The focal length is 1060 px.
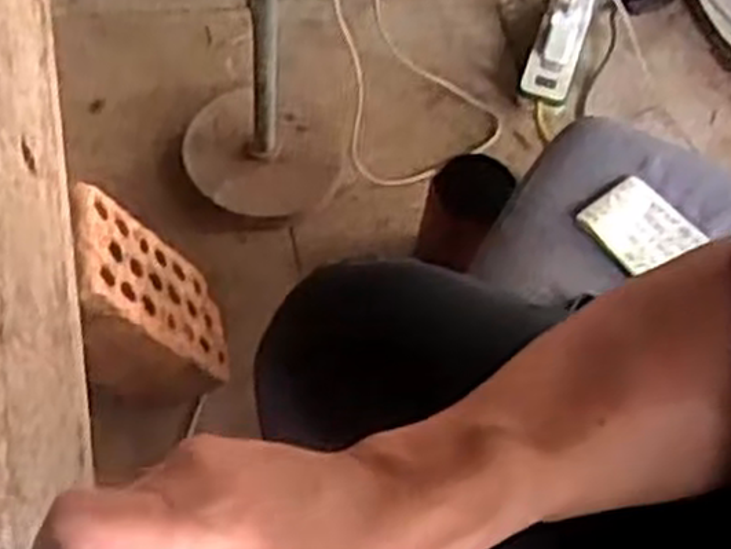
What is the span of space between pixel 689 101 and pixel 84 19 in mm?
698

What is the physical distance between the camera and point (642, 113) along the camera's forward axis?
3.986 ft

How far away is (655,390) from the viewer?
1.410 ft

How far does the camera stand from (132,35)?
121.3 cm

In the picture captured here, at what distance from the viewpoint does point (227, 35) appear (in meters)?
1.226

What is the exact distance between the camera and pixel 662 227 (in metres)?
0.861

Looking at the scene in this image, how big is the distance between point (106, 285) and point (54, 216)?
0.233m

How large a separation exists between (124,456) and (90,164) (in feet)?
1.031

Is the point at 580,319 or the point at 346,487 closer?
the point at 346,487

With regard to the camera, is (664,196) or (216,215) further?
(216,215)

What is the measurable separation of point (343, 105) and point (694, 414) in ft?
2.637

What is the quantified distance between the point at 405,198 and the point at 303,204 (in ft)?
0.368

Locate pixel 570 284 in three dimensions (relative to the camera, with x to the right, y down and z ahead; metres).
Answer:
(0.160, 0.008, 0.826)

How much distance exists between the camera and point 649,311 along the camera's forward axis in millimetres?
445

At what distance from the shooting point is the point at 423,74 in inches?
47.89

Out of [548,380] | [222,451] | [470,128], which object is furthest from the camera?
[470,128]

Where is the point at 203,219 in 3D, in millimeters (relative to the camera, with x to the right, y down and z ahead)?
(-167, -57, 1098)

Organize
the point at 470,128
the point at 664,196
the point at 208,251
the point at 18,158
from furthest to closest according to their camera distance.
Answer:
1. the point at 470,128
2. the point at 208,251
3. the point at 664,196
4. the point at 18,158

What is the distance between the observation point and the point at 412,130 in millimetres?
1186

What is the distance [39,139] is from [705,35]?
0.906 meters

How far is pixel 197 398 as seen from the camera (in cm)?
98.9

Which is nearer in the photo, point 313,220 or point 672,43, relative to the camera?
point 313,220

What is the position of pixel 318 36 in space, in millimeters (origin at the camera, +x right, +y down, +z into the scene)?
(-54, -276, 1233)
